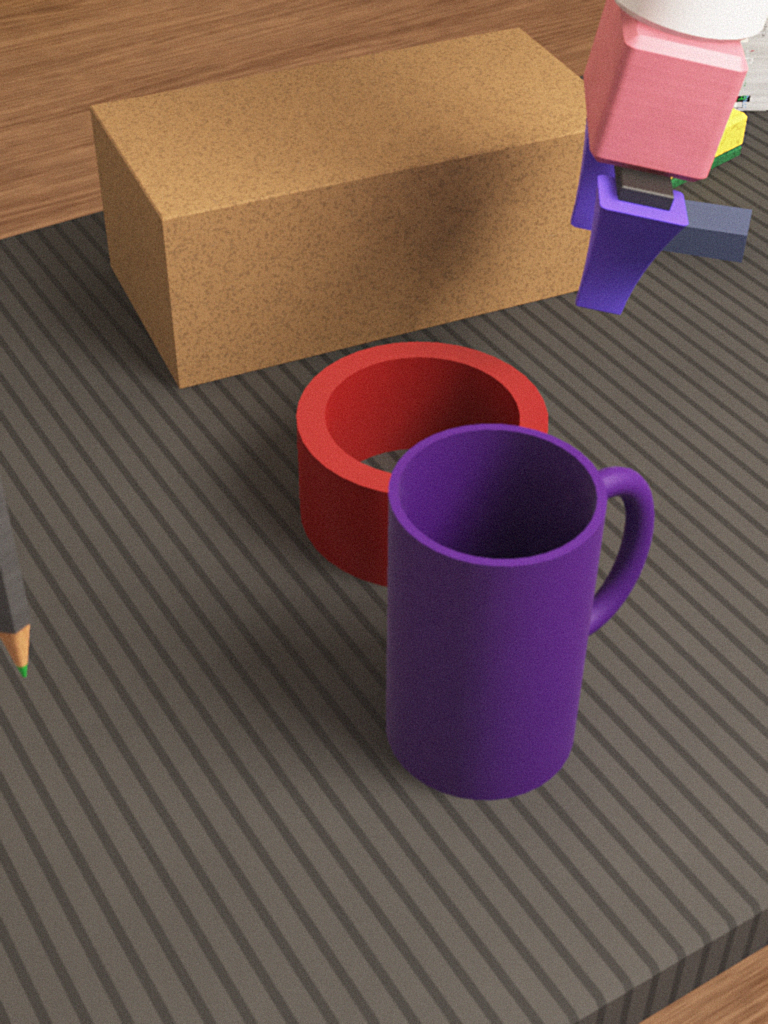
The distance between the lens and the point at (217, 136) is 66.3 cm.
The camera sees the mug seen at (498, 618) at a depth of 44.0 cm.
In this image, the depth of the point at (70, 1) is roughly 284.7 cm.
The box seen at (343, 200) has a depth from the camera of 64.0 cm.
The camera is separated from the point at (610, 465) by 63.0 cm.
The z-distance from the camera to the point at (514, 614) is 43.9 cm.
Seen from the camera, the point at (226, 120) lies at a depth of 67.5 cm.
